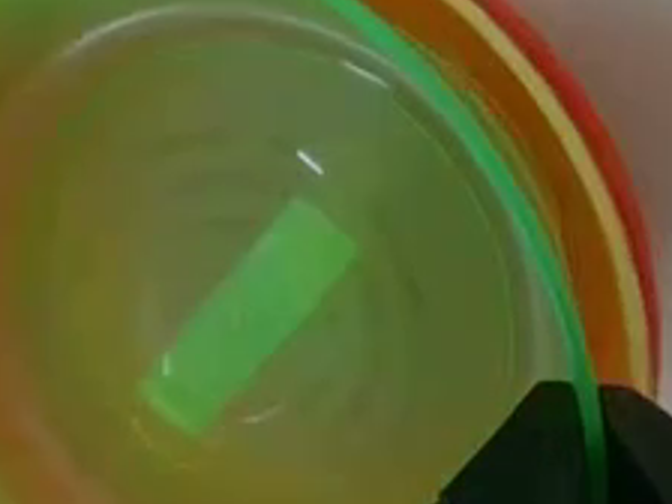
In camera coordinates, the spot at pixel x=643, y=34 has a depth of 189 millimetres.
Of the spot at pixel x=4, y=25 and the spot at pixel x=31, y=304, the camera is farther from the spot at pixel x=31, y=304.
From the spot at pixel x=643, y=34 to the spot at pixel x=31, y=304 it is 124 millimetres.
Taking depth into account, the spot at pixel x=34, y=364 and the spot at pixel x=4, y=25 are 55 millimetres apart.
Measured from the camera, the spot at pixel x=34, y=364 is 166 millimetres away.
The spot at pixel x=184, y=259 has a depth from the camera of 158 millimetres.
